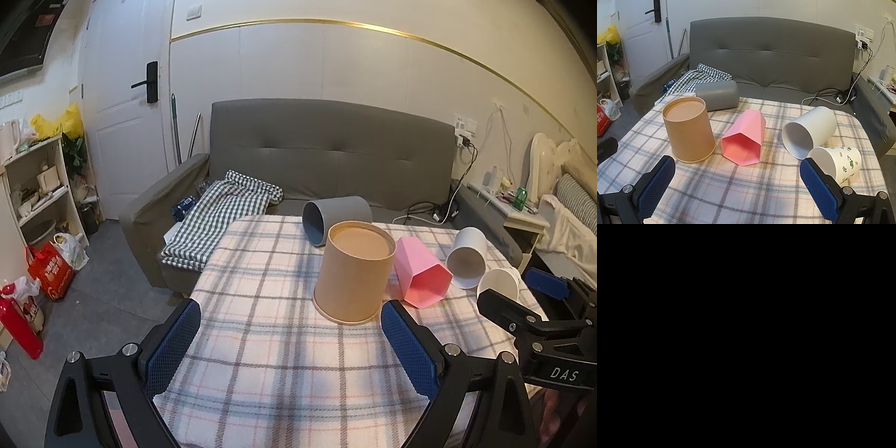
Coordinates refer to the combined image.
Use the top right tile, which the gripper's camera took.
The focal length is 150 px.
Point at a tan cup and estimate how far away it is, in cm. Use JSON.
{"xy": [689, 129], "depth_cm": 21.1}
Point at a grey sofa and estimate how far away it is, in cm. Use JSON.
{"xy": [774, 60], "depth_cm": 86.8}
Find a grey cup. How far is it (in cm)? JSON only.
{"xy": [718, 95], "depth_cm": 34.1}
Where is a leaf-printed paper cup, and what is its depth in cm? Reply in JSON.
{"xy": [839, 162], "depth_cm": 15.6}
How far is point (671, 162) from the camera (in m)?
0.10
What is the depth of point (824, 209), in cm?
6.2
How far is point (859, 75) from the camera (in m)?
0.69
